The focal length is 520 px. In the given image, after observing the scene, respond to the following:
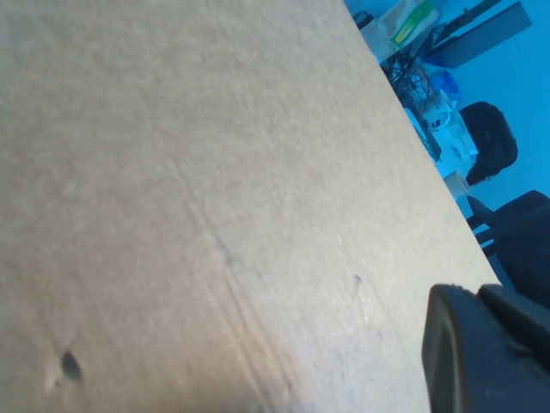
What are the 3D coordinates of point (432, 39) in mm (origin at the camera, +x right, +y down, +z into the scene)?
(650, -693, 2098)

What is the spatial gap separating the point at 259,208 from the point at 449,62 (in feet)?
7.59

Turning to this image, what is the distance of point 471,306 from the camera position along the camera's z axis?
0.334 ft

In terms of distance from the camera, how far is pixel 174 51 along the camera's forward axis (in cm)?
17.3

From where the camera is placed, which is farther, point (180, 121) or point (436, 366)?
point (180, 121)

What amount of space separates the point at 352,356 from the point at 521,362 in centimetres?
10.0

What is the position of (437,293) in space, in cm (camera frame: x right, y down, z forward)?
(3.6, 1.7, 11.1)

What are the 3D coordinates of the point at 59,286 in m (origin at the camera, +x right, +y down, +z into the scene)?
(-0.042, 0.015, 0.105)

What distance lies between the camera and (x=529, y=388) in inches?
2.94

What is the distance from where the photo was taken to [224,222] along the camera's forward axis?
154mm

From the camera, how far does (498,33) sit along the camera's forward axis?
7.085ft

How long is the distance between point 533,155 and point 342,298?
8.324 ft

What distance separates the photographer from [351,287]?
19.8 cm

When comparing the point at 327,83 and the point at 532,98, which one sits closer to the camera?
the point at 327,83

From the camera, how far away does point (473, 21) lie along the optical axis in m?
2.16

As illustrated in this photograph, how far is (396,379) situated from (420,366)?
2.5cm

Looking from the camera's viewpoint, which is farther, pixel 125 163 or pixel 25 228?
pixel 125 163

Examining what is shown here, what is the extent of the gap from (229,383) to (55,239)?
0.06 metres

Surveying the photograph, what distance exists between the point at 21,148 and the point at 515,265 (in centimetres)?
205.9

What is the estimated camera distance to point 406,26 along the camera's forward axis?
1362 millimetres

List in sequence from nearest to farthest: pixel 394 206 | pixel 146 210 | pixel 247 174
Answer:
1. pixel 146 210
2. pixel 247 174
3. pixel 394 206

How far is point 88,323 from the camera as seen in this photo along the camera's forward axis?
10.7cm

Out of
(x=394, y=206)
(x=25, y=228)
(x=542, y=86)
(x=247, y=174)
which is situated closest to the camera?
(x=25, y=228)
